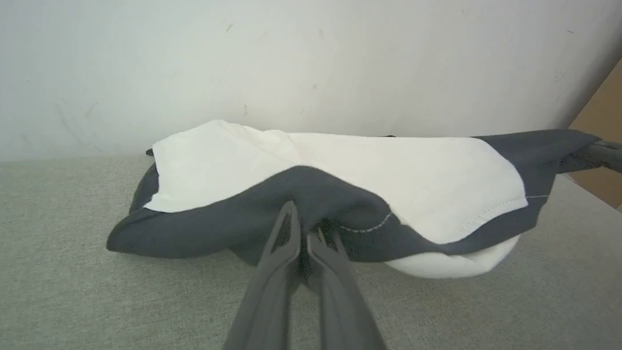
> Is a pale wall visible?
yes
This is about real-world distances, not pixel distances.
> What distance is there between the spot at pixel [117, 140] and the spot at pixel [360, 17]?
approx. 449 mm
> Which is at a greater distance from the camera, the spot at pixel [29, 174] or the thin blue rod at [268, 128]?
no thin blue rod in view
